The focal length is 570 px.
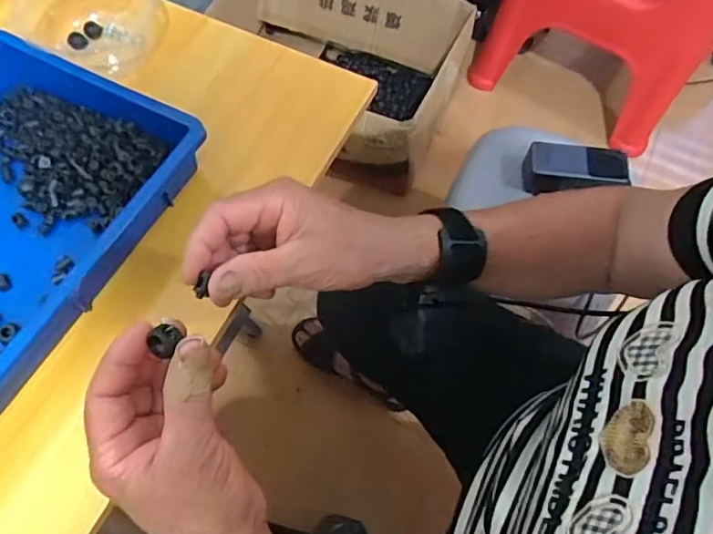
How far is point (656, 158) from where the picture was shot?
124.4 centimetres

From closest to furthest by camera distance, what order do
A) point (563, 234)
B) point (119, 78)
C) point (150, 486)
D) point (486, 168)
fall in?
point (150, 486) < point (563, 234) < point (119, 78) < point (486, 168)

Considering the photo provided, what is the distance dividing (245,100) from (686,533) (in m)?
0.580

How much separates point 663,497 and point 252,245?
24.8cm

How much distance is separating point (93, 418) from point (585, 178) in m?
0.679

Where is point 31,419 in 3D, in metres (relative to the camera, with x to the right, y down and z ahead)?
(-0.286, 0.135, 0.503)

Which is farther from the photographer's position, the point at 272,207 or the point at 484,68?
the point at 484,68

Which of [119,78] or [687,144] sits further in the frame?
[687,144]

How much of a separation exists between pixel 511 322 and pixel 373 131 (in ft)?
1.752

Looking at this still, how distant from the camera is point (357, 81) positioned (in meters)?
0.623

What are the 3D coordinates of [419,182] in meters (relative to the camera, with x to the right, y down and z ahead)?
(0.129, -0.172, 1.164)

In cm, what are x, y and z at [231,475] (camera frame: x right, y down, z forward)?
(-6.3, 10.5, 28.7)

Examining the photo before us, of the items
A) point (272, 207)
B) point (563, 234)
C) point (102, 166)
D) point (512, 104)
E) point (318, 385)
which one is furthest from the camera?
point (512, 104)

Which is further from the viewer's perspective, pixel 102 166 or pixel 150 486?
pixel 102 166

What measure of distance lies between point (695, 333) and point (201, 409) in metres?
0.240

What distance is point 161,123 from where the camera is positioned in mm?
517

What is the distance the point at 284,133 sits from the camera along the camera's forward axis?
67.0cm

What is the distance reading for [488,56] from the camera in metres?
1.278

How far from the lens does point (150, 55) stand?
62.3cm

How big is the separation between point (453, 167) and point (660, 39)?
1.464 feet

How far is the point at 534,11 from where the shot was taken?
3.525 feet

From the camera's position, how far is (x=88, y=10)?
62.0 cm

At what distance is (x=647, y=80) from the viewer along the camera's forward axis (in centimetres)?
109.7
